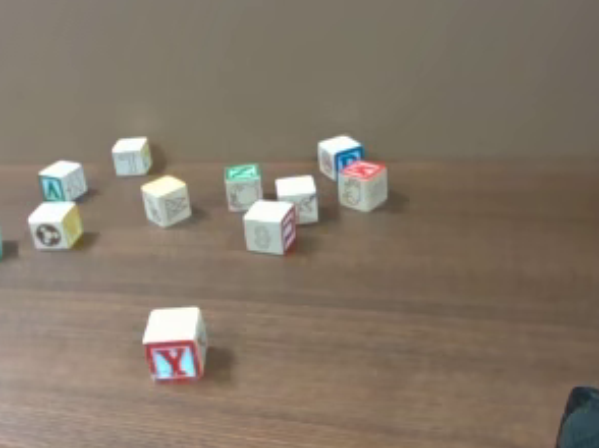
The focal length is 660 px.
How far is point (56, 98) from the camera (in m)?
0.70
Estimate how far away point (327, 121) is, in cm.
63.1
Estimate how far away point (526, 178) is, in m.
0.56
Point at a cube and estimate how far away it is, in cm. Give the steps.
Location: (176, 343)
Opposite edges: (175, 308), (175, 379)
Span in the image = 379 - 308 = 71 px
Real span ~ 4.1 cm
Depth = focal length * real span / span in the image = 660 * 4.1 / 71 = 38.1 cm
